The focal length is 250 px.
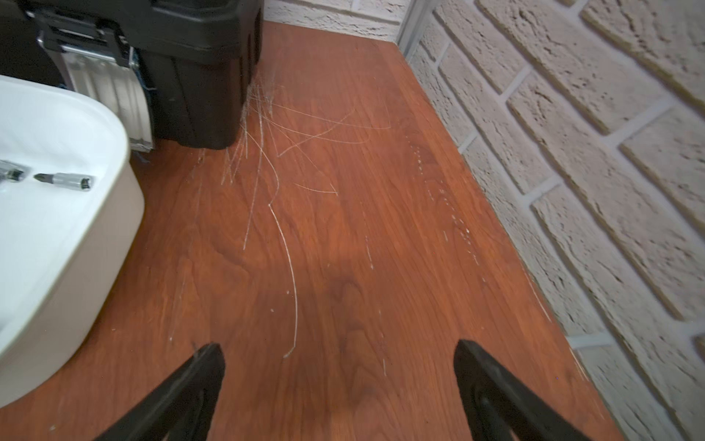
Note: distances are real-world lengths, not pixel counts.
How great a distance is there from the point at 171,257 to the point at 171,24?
0.134 m

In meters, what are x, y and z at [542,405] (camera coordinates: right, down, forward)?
(0.054, 0.047, 0.066)

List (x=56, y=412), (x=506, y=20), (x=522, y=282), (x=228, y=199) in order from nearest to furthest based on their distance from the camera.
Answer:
(x=56, y=412) → (x=228, y=199) → (x=522, y=282) → (x=506, y=20)

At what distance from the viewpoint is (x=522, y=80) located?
297 millimetres

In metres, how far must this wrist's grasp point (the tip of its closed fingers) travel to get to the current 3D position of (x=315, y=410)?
0.086

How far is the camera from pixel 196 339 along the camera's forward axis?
155 millimetres

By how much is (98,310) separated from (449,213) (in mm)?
291

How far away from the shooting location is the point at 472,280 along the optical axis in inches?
9.21

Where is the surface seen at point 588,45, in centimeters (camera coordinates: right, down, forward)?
(24.0, -15.4, 23.8)

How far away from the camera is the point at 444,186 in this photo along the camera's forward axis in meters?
0.286

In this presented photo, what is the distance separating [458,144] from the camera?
39.7 cm

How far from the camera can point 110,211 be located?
0.129m

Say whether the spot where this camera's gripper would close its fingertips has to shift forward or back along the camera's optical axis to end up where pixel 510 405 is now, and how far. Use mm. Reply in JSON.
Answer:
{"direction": "back", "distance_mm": 24}

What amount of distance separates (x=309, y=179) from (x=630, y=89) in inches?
11.47

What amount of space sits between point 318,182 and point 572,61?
0.927ft

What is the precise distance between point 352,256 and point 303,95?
198 mm

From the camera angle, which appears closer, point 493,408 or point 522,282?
point 493,408

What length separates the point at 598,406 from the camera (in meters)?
0.206

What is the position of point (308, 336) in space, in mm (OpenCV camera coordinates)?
(-22, 78, 173)

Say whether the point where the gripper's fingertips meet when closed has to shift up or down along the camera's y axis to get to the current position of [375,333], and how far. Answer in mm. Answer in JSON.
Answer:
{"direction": "down", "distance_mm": 31}

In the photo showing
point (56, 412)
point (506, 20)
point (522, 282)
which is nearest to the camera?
point (56, 412)

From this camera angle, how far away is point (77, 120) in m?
0.159

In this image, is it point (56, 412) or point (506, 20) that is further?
point (506, 20)

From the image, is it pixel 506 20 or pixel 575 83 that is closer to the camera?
pixel 575 83

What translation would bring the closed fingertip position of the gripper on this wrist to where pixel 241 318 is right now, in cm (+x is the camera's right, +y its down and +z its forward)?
(-6.7, 1.4, 7.2)

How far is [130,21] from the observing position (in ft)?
0.441

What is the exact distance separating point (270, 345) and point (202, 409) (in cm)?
8.2
